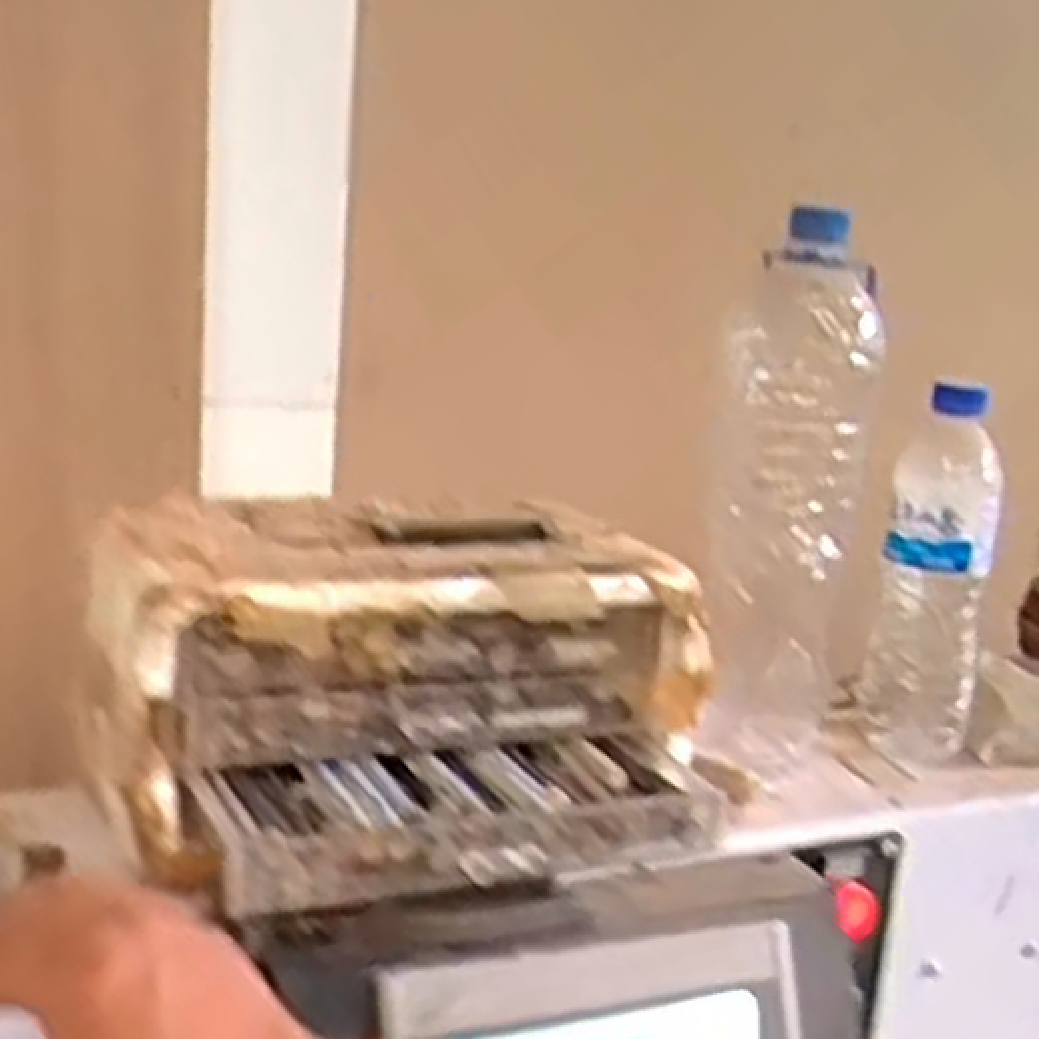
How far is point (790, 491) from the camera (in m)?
0.832
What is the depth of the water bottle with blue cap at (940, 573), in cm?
92.8
